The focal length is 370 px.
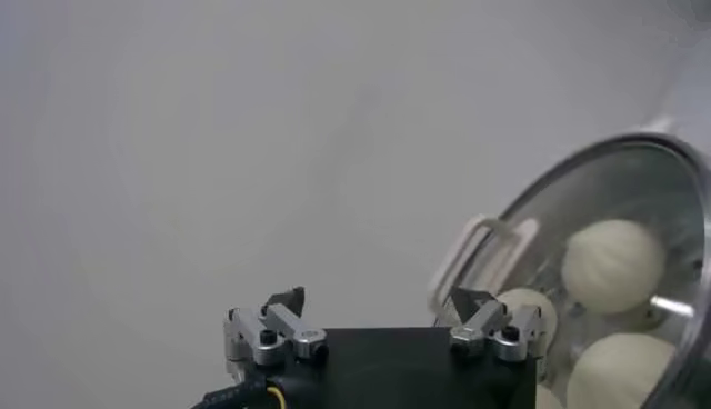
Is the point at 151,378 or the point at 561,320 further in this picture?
the point at 151,378

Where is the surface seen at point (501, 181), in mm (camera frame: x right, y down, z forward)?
(244, -45, 624)

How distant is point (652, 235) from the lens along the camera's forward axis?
276mm

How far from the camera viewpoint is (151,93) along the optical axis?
606 mm

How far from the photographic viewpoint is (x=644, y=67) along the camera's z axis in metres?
0.653

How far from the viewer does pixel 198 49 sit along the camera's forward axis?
611 millimetres

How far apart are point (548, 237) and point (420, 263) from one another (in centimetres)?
26.8

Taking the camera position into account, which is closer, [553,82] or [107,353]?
[107,353]

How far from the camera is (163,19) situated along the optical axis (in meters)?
0.609

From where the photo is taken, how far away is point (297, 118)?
0.617 metres

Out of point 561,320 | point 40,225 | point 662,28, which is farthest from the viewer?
point 662,28

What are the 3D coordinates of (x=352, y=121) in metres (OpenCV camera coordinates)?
(-0.011, -0.146, 0.620)

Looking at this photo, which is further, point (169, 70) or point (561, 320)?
point (169, 70)

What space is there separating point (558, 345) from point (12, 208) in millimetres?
784

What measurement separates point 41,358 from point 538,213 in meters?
0.761

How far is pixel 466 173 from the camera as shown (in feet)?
2.045

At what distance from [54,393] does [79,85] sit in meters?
0.497

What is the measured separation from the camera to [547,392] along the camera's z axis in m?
0.294

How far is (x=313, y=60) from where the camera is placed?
0.623 metres

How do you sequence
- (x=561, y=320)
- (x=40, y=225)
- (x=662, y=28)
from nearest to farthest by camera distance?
(x=561, y=320), (x=40, y=225), (x=662, y=28)

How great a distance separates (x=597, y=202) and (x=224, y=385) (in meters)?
0.589

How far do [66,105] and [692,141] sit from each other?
0.946 m

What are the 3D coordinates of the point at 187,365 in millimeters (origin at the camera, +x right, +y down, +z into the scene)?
(-281, 256, 591)
